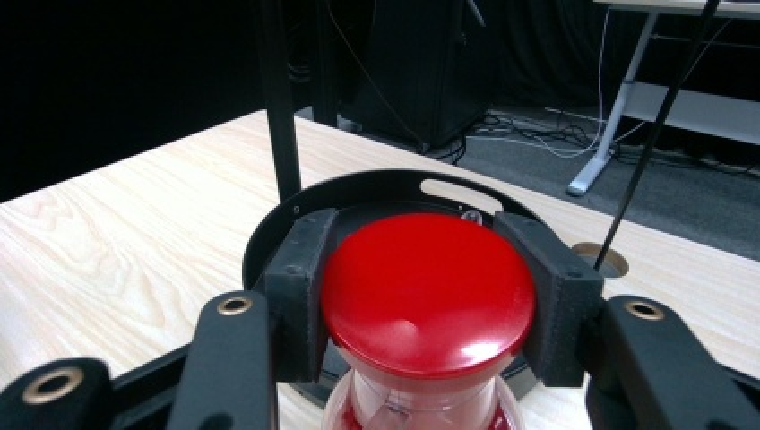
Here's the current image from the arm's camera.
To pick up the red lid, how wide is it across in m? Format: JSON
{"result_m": 0.040}
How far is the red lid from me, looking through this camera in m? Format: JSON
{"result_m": 0.073}
